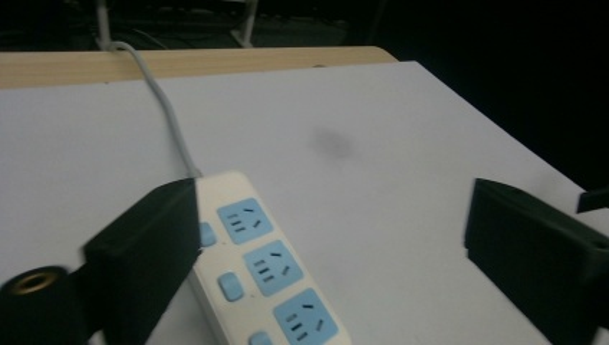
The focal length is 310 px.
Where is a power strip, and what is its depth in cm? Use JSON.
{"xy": [265, 305], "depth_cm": 19.9}
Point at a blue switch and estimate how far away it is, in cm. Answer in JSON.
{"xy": [229, 282], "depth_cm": 20.0}
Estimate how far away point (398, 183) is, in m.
0.374
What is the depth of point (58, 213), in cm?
22.5
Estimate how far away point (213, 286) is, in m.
0.197
